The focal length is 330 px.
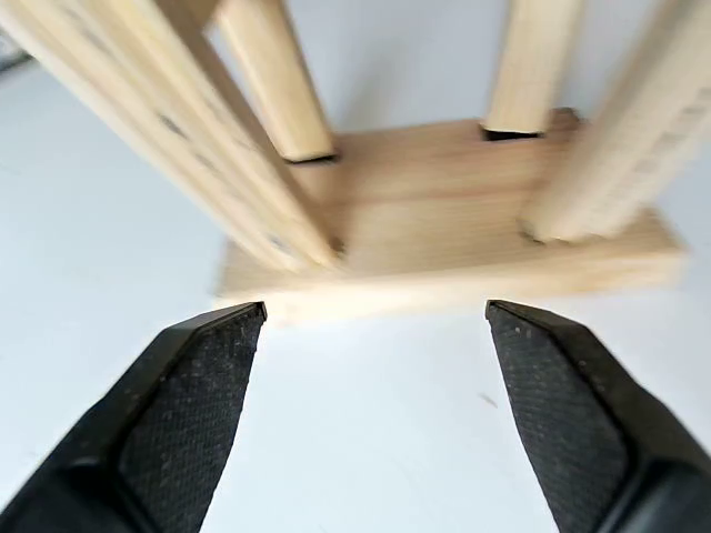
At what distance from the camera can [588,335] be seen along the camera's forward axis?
6.7cm

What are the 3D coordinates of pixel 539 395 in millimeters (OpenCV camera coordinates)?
(37, 23, 72)

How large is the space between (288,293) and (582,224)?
0.151m

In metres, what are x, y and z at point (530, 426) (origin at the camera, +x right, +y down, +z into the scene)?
(0.037, 0.031, 0.076)

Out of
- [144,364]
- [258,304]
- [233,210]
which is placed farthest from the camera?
[233,210]

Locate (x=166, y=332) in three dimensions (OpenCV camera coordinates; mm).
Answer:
(-41, 9, 70)

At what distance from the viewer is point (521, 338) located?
0.080 metres

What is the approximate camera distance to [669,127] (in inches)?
4.27

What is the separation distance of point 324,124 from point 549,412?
22.2 cm

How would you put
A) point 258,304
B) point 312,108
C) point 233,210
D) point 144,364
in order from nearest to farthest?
point 144,364 < point 258,304 < point 233,210 < point 312,108

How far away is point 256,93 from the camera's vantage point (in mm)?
209

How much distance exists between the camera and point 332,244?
0.615 ft

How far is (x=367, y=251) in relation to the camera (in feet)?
0.625

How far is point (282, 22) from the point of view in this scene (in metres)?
0.185

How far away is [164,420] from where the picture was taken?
0.188 feet

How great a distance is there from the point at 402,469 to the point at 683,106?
163 millimetres

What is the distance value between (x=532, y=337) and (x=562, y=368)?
0.011 metres

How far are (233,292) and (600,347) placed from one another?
17.0 cm

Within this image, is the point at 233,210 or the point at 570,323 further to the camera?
the point at 233,210

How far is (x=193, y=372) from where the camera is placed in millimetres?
65

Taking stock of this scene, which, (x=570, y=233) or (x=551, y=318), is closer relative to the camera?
(x=551, y=318)

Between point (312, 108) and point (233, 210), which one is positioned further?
point (312, 108)

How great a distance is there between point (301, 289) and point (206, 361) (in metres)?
0.114
